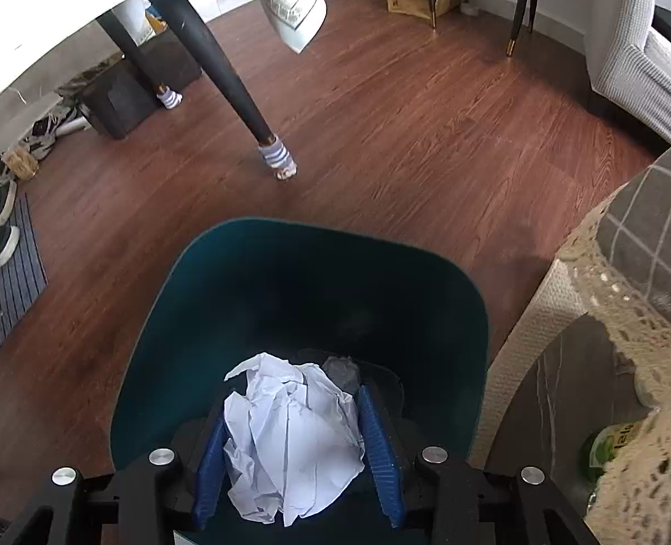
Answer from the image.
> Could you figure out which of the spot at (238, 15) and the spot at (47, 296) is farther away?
The spot at (238, 15)
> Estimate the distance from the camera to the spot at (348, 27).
Approximately 1.005 metres
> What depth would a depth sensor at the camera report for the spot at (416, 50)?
Approximately 0.880 metres
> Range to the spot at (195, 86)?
Approximately 0.897 metres
